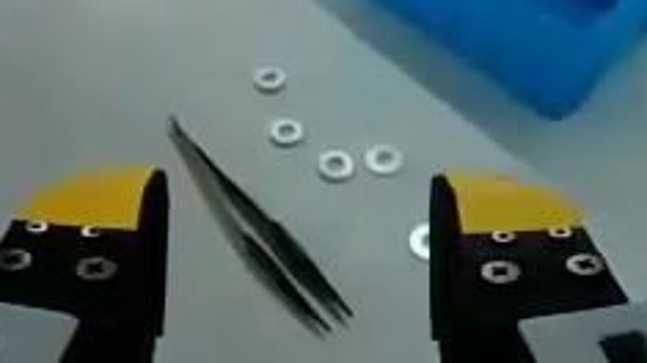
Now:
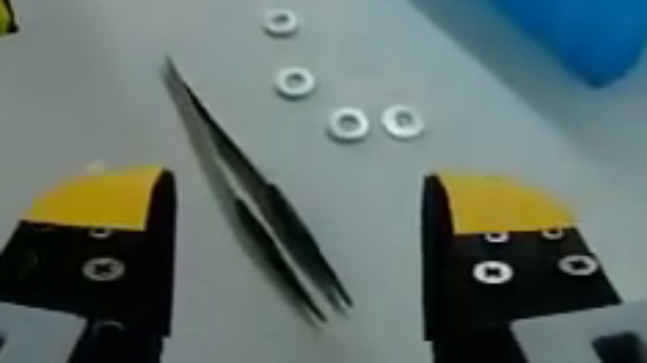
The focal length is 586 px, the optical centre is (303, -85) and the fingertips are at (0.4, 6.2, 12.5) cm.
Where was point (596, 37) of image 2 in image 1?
[551, 74]
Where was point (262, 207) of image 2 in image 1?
[267, 240]
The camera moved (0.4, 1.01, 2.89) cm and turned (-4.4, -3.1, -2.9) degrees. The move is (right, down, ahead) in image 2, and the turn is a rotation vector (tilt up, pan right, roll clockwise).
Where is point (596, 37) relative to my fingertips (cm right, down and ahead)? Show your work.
Match in image 1: (551, 74)
Lens distortion: too large to triangulate
Estimated depth ≈ 20.3 cm
Right of the camera ≈ 11.3 cm
Down from the camera ≈ 4.7 cm
Offset = (right, down, depth) - fingertips = (11.3, 4.7, 20.3) - (0.4, 6.2, 12.5) = (10.9, -1.5, 7.8) cm
Would the fingertips close on that exact spot? no
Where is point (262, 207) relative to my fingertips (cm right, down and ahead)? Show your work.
Match in image 1: (267, 240)
Lens distortion: too large to triangulate
Estimated depth ≈ 17.5 cm
Right of the camera ≈ -1.3 cm
Down from the camera ≈ 9.6 cm
Offset = (right, down, depth) - fingertips = (-1.3, 9.6, 17.5) - (0.4, 6.2, 12.5) = (-1.7, 3.4, 5.0) cm
Would the fingertips close on that exact spot? no
